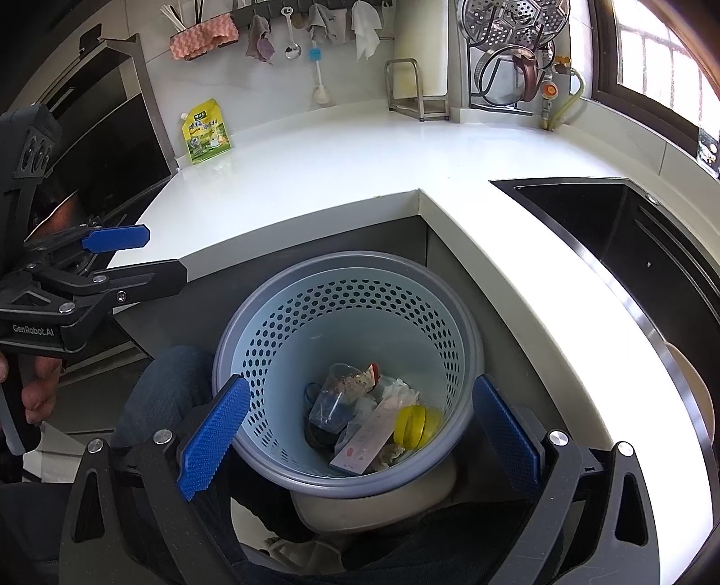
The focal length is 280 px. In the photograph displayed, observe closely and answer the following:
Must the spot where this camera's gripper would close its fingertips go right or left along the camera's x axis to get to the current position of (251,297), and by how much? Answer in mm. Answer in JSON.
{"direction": "left", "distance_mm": 131}

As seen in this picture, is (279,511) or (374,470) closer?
(374,470)

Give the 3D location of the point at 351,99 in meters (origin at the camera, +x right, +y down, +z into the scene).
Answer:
(-0.031, -0.616, 0.651)

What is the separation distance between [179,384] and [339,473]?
25.5 centimetres

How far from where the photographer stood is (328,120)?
0.65m

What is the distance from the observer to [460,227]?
0.24 m

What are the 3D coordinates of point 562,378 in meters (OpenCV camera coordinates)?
(0.134, 0.048, 0.144)

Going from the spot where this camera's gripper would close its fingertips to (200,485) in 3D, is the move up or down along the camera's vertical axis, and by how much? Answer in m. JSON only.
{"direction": "down", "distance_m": 0.019}

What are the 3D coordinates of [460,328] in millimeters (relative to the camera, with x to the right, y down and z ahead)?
(96, 20, 258)

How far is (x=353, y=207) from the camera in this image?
0.966 ft

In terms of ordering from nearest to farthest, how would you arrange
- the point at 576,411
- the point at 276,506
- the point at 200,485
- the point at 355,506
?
the point at 200,485, the point at 576,411, the point at 355,506, the point at 276,506

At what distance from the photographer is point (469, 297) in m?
0.29

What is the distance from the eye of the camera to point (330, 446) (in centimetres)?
39.8

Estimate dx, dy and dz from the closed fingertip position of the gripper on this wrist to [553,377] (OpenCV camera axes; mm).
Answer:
(132, 12, 25)

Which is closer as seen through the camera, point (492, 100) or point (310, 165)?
point (310, 165)

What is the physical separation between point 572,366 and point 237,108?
0.90m

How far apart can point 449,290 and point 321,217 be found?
0.16 meters

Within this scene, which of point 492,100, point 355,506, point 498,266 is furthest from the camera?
point 492,100

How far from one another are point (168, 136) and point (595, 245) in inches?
43.79

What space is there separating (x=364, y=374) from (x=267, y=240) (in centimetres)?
26.8

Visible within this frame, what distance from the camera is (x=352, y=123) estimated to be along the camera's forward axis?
22.73 inches

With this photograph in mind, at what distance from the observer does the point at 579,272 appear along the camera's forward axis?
0.600ft

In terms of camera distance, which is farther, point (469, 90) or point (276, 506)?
point (469, 90)

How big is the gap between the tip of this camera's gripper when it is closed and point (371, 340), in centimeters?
30.1

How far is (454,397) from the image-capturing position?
0.25 meters

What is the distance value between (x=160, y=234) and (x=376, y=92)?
28.17 inches

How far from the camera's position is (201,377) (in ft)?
1.16
